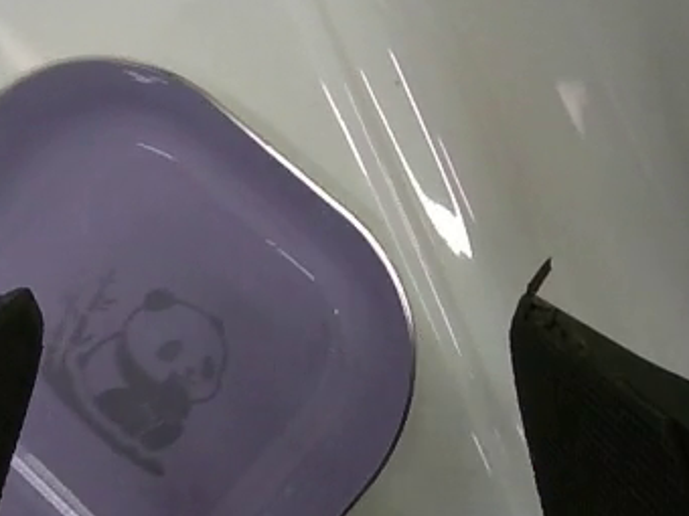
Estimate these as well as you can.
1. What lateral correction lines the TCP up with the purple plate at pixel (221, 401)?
left 1.8cm
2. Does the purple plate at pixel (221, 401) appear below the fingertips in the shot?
yes
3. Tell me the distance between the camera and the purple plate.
23.0cm
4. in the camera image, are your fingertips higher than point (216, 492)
yes
